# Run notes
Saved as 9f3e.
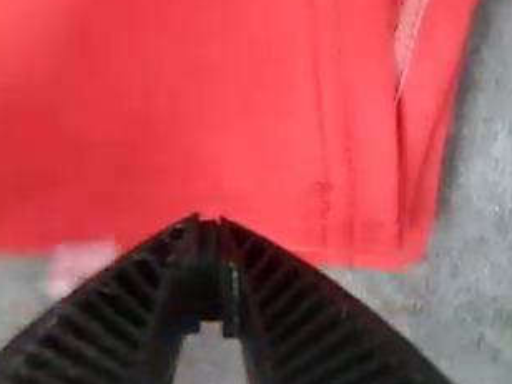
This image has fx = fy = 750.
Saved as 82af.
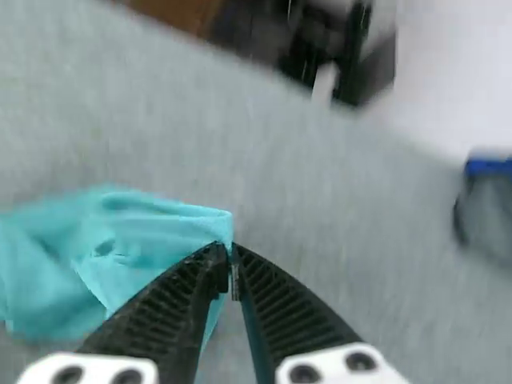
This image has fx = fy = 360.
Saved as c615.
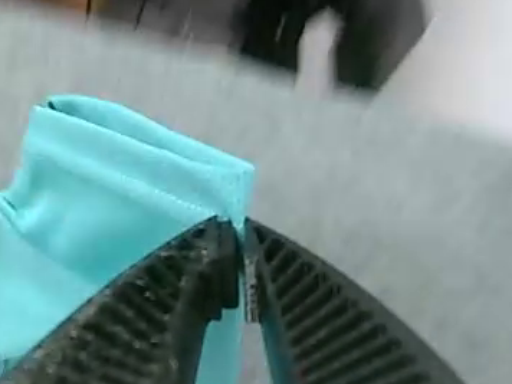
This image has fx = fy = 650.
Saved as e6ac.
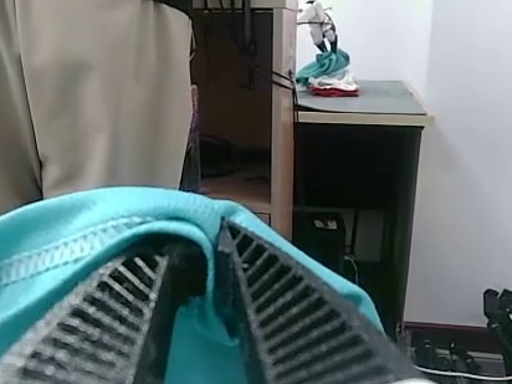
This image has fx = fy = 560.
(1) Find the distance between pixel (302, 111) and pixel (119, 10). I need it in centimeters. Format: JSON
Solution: {"answer_cm": 33.4}
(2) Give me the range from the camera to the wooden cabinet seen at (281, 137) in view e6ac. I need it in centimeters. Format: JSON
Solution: {"answer_cm": 65.2}
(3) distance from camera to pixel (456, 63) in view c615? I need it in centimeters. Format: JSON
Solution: {"answer_cm": 101.7}
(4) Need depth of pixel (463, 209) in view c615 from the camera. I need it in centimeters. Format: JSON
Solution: {"answer_cm": 50.1}
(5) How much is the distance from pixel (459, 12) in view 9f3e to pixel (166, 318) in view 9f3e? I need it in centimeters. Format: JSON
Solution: {"answer_cm": 11.7}
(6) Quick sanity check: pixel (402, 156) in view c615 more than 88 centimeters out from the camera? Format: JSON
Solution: {"answer": false}
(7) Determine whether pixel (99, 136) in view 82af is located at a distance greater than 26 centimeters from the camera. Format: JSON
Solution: {"answer": true}
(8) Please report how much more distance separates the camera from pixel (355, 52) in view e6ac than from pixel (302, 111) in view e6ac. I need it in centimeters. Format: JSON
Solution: {"answer_cm": 27.1}
